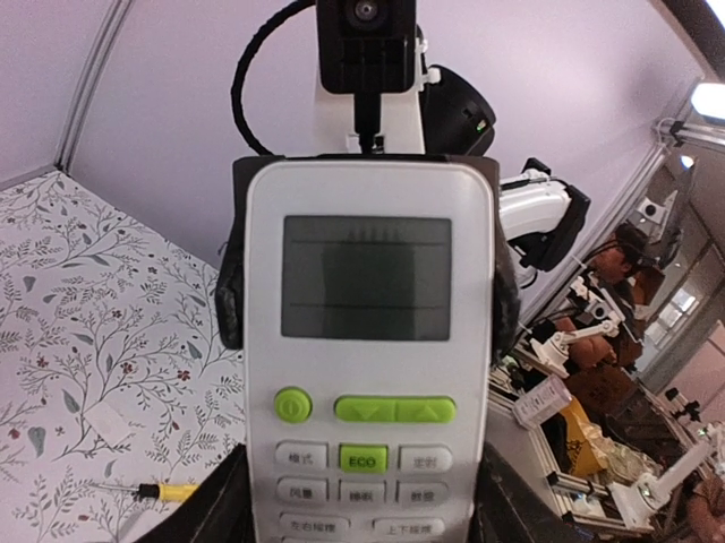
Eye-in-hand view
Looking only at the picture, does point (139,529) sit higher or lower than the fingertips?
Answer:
lower
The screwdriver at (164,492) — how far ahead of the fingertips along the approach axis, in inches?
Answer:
about 4.3 inches
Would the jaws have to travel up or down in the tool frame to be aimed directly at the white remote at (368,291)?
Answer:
up
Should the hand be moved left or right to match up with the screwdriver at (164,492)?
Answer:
left
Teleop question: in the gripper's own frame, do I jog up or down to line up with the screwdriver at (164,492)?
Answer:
down
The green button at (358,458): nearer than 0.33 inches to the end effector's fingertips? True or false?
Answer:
false
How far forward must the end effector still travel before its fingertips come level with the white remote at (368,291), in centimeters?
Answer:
about 0.7 centimeters
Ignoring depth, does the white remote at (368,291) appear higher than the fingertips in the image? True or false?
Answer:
true
